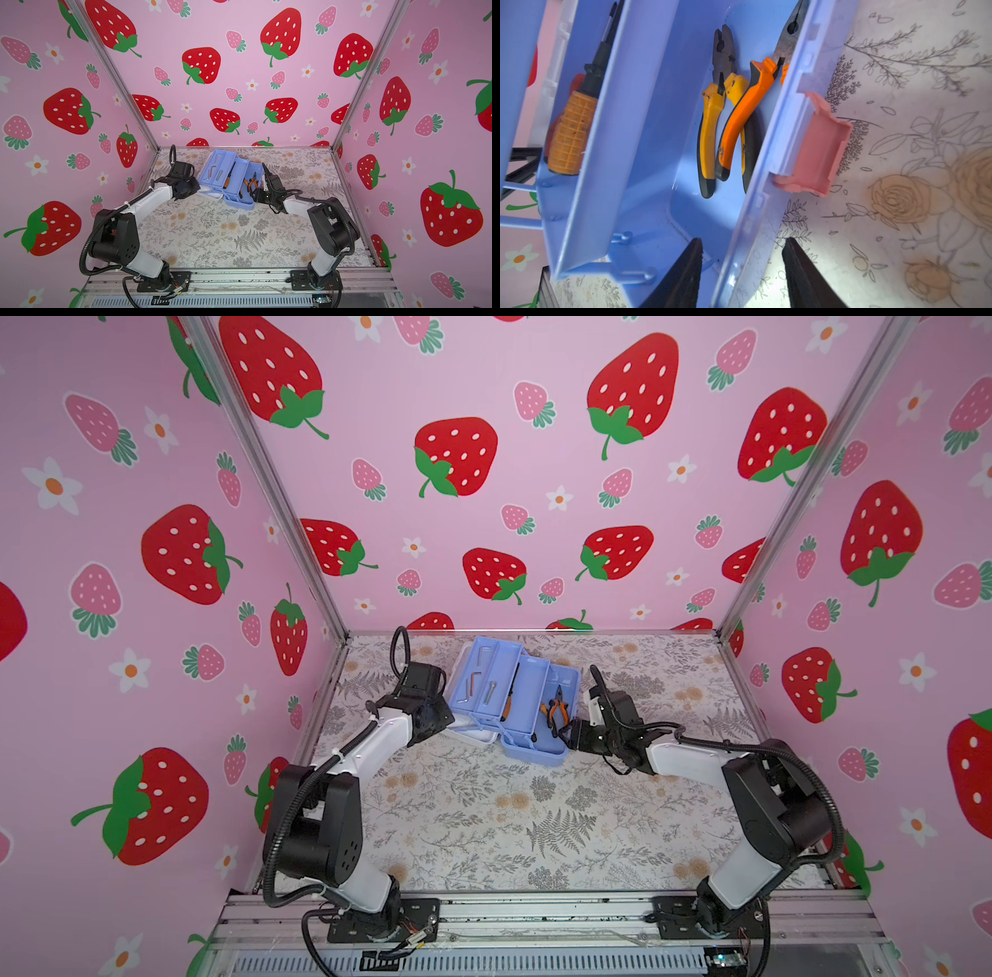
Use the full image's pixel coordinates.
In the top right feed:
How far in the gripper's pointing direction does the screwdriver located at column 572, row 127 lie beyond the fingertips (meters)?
about 0.076 meters

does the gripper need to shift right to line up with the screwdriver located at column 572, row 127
no

